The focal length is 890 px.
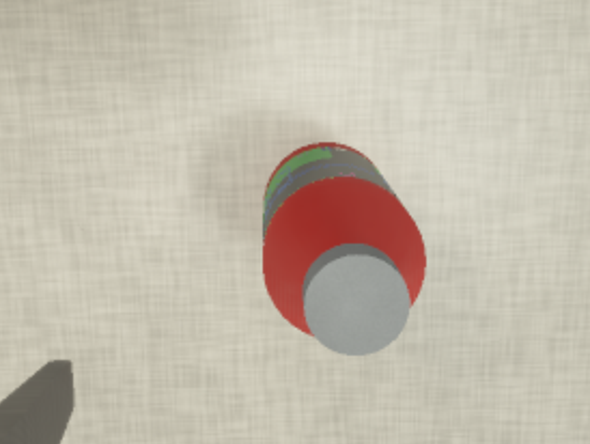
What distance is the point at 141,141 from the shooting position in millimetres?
378

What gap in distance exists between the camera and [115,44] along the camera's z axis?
14.50 inches

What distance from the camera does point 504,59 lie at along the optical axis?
375 mm

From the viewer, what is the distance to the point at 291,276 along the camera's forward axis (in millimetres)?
274

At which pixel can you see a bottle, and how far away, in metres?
[339,248], 0.257 metres

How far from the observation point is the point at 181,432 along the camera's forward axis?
0.409 meters
